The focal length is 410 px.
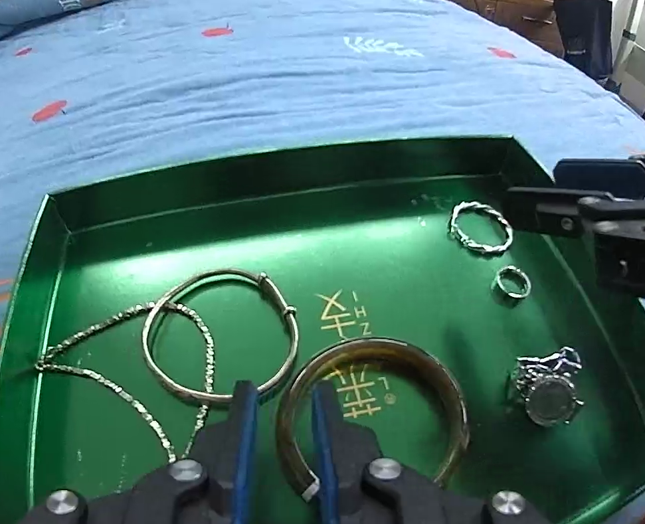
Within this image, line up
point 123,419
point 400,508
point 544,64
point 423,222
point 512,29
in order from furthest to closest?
point 512,29, point 544,64, point 423,222, point 123,419, point 400,508

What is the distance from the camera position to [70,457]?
13.3cm

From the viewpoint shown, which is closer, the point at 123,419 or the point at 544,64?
the point at 123,419

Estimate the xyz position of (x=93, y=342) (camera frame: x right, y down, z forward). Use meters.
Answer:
(-0.109, 0.038, 0.170)

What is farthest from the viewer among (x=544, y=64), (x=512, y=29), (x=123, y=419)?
(x=512, y=29)

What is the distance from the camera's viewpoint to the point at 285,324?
18.3cm

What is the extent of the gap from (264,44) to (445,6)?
0.458m

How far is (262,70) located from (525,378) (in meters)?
0.363

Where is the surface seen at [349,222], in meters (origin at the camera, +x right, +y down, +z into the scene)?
(0.015, -0.022, 0.226)

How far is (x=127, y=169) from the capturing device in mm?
264

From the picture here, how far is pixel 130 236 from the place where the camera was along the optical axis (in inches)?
8.46

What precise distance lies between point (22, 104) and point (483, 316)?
1.712 feet

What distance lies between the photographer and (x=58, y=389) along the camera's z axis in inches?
6.00

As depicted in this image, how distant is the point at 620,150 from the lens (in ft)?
1.047

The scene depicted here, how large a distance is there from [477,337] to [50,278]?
0.222 metres

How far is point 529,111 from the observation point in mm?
350

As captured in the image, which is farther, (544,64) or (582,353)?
(544,64)

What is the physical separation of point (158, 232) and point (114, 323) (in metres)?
0.062

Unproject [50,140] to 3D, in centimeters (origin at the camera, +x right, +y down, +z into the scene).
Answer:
(-24.4, -11.6, 30.0)

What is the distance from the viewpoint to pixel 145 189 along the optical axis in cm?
21.2

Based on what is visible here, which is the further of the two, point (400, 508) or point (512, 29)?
point (512, 29)

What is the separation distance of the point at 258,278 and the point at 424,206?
0.111 meters

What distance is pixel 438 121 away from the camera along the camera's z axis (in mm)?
318
